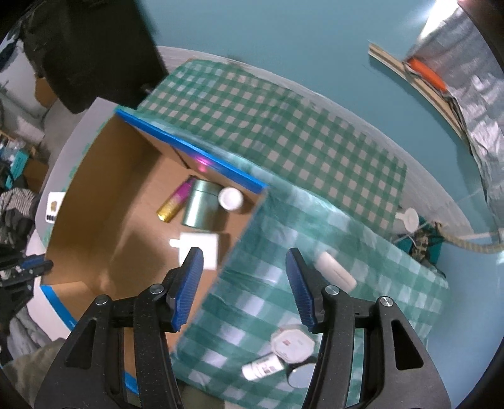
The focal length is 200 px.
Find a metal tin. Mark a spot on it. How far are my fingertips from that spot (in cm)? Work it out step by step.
Where the fingertips would meet: at (245, 257), depth: about 12.9 cm
Metal tin: at (202, 209), depth: about 23.9 cm
Forward = object depth - fingertip depth = 23.9 - 12.9 = 11.0 cm
Right of the fingertips: about -5.3 cm
Down from the fingertips: about -2.9 cm
Total distance = sqrt(forward^2 + right^2 + down^2) = sqrt(11.0^2 + (-5.3)^2 + (-2.9)^2) = 12.5 cm
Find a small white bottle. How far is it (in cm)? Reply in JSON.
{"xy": [270, 364], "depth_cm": 20.4}
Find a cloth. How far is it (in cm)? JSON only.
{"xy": [258, 120], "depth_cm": 66.8}
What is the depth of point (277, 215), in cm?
27.3
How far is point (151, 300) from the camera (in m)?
0.067
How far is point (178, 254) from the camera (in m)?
0.266
